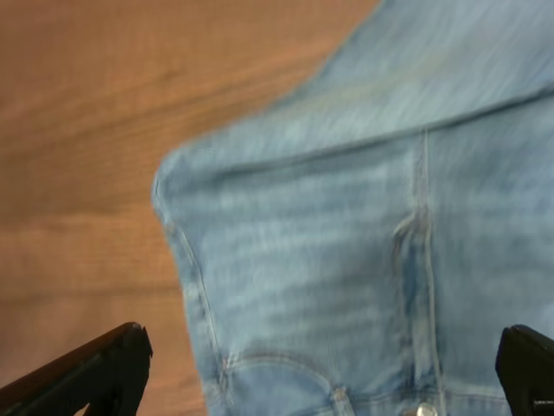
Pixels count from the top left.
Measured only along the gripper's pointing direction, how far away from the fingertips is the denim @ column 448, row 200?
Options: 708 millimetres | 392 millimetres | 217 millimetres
217 millimetres
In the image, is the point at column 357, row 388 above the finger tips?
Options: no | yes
no
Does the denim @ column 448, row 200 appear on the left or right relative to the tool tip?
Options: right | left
right
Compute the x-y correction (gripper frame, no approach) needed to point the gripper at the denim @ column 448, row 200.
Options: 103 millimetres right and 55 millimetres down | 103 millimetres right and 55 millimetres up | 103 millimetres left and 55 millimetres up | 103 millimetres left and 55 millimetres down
103 millimetres right and 55 millimetres down
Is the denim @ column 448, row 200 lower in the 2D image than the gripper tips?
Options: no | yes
no
